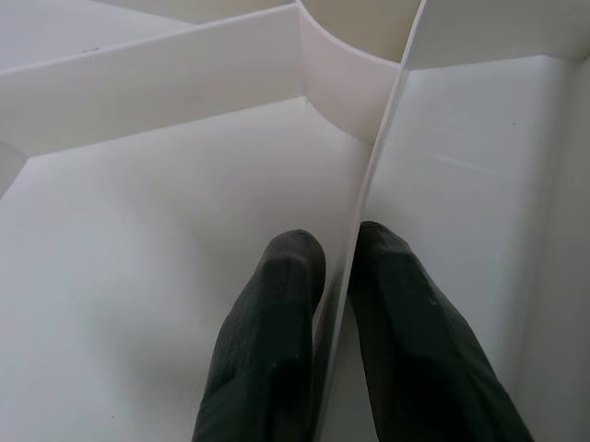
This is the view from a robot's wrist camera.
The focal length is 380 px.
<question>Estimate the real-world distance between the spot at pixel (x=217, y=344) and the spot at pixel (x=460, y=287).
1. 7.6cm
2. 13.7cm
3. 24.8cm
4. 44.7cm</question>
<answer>1</answer>
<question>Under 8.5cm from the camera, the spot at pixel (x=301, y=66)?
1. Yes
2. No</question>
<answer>2</answer>
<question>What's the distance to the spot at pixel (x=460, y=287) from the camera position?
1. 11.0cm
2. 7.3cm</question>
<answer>1</answer>
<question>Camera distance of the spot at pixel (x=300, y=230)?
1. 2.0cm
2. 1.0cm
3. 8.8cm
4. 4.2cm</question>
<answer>3</answer>
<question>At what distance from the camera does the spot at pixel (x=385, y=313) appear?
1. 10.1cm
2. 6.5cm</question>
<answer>2</answer>
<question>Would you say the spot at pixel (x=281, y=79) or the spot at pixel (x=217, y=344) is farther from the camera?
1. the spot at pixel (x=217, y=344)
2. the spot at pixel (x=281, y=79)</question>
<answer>2</answer>
